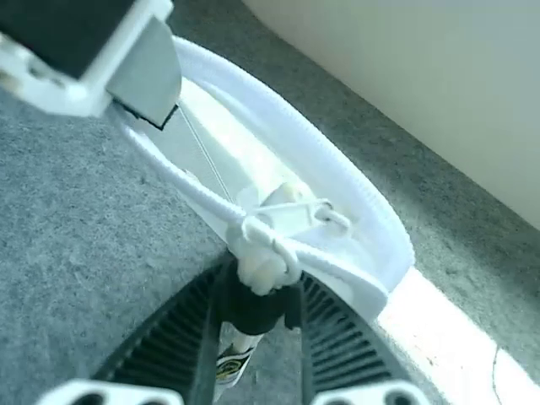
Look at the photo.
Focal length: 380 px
Question: The spot at (516, 305) vs the spot at (228, 13): is the first one farther from the camera?
(a) Yes
(b) No
Answer: (b)

Question: Who's closer to the camera, the spot at (59, 343) or the spot at (61, 226)?
(a) the spot at (61, 226)
(b) the spot at (59, 343)
Answer: (b)

Question: camera to the spot at (78, 27) distance pls
(a) 14.8 cm
(b) 8.5 cm
Answer: (b)

Question: What's the camera depth reading for the spot at (496, 385)?
(a) 44.2 cm
(b) 104.4 cm
(c) 67.9 cm
(d) 28.7 cm
Answer: (d)

